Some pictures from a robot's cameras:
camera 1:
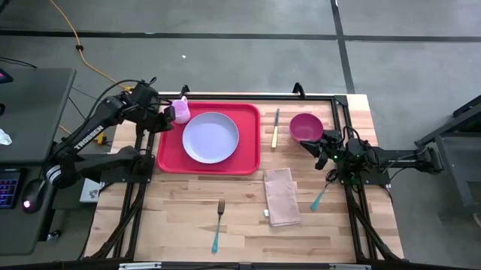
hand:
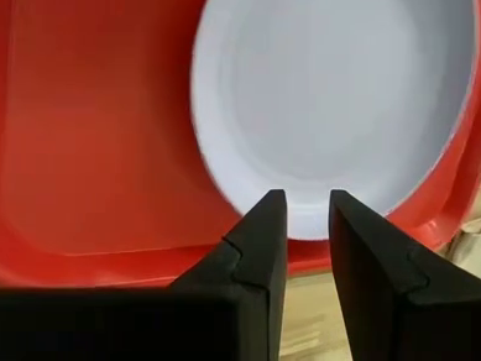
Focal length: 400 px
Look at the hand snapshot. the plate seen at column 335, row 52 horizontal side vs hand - Right
